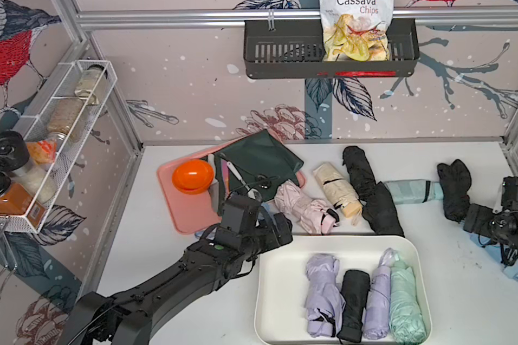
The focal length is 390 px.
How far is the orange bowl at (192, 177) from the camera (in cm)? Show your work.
Endpoints: (172, 177), (212, 177)
Actual span: about 10.8 cm
Span in pixels = 212 - 172 = 40 px
Distance from the camera = focal length * actual span / span in pixels = 390 * 10.8 / 40 = 105.3 cm
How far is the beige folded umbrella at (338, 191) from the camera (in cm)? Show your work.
Endpoints: (317, 166), (358, 216)
Actual span: about 18.3 cm
Span in pixels = sqrt((358 - 317)^2 + (216 - 166)^2) = 65 px
Distance from the camera = focal length * actual span / span in pixels = 390 * 18.3 / 65 = 109.8 cm
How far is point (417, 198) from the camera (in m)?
1.058
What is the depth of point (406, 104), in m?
1.205
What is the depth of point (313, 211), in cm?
99.8
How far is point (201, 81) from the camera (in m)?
1.119
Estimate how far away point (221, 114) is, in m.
1.211
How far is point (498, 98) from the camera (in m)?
1.195
